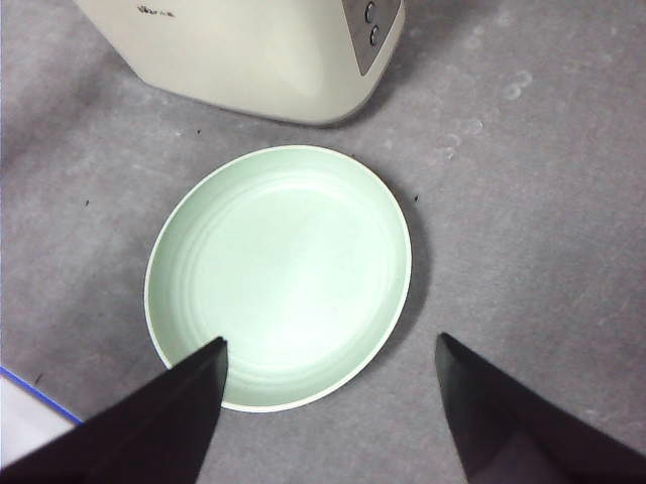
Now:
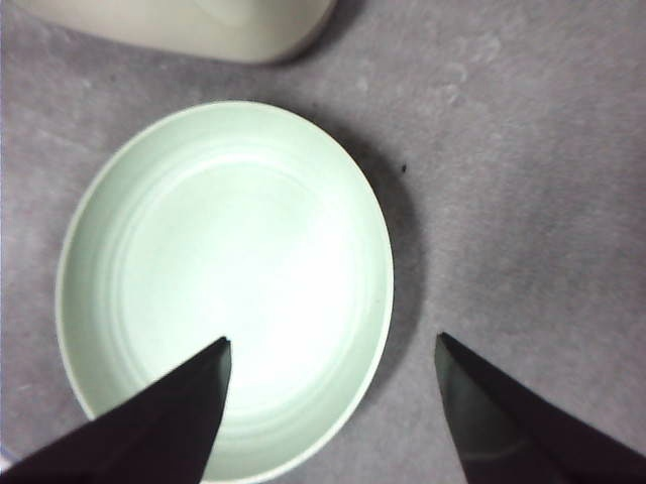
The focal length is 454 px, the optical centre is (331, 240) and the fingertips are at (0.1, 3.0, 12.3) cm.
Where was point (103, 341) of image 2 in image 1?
[176, 313]
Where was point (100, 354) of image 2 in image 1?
[173, 322]
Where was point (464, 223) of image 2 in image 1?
[458, 235]
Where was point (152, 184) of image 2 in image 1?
[227, 202]
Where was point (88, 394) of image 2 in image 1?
[165, 348]
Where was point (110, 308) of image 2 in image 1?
[183, 291]
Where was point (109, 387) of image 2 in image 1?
[179, 347]
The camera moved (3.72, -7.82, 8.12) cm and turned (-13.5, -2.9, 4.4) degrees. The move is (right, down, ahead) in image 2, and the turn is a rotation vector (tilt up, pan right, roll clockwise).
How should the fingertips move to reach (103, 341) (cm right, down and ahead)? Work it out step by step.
Match in image 1: (176, 313)
Lens distortion: small
With the camera's turn undone = (176, 313) rotated by (13.5, 2.9, -4.4) degrees = (205, 216)
Disparity in y = 216 - 341 = -125 px
Pixels from centre = 216 - 240 = -24 px
Depth = (focal length * move down - pixels from centre * move ahead) / disparity = (454 * (-7.82) - (-24) * 8.12) / (-125) = (-3550.28 - (-194.88)) / (-125) = -3355.4 / (-125) = 26.8 cm
Right of the camera = (x - centre x) * depth / focal length = (103 - 331) * 26.8 / 454 = -13.5 cm
Down from the camera = (y - centre y) * depth / focal length = (341 - 240) * 26.8 / 454 = 6.0 cm
From the fingertips = (right, down, depth) - fingertips = (-13.5, 6.0, 26.8) - (0.1, 3.0, 12.3) = (-13.6, 3.0, 14.5) cm
If I closed now, would that point be between the fingertips? no
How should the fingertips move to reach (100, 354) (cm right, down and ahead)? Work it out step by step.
Match in image 1: (173, 322)
Lens distortion: small
With the camera's turn undone = (173, 322) rotated by (13.5, 2.9, -4.4) degrees = (203, 224)
Disparity in y = 224 - 354 = -130 px
Pixels from centre = 224 - 240 = -16 px
Depth = (focal length * move down - pixels from centre * move ahead) / disparity = (454 * (-7.82) - (-16) * 8.12) / (-130) = (-3550.28 - (-129.92)) / (-130) = -3420.36 / (-130) = 26.3 cm
Right of the camera = (x - centre x) * depth / focal length = (100 - 331) * 26.3 / 454 = -13.4 cm
Down from the camera = (y - centre y) * depth / focal length = (354 - 240) * 26.3 / 454 = 6.6 cm
From the fingertips = (right, down, depth) - fingertips = (-13.4, 6.6, 26.3) - (0.1, 3.0, 12.3) = (-13.5, 3.6, 14.0) cm
If I closed now, would that point be between the fingertips? no
